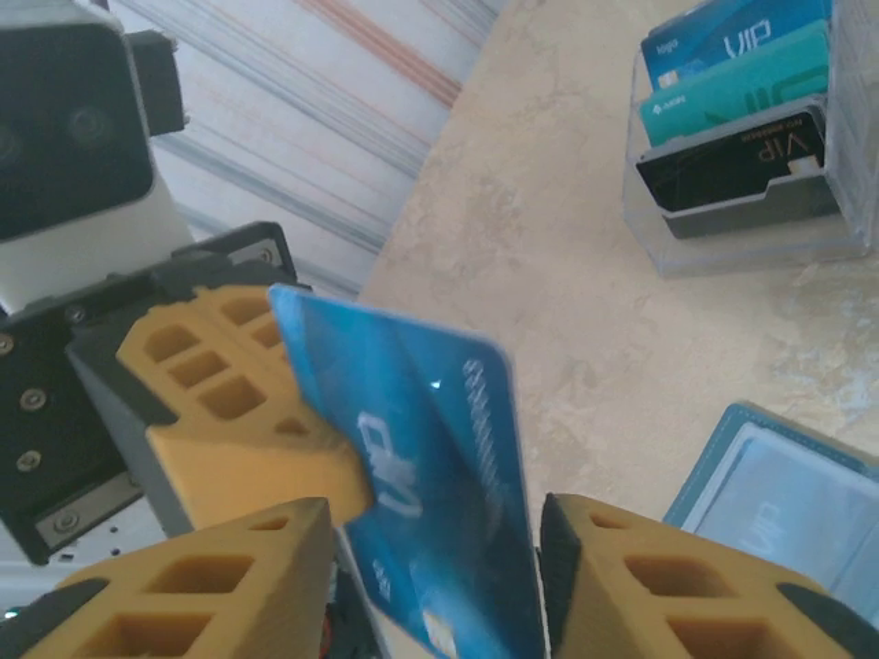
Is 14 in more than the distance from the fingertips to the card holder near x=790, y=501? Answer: yes
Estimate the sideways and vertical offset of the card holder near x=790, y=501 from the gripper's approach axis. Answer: right 5.6 in, down 3.5 in
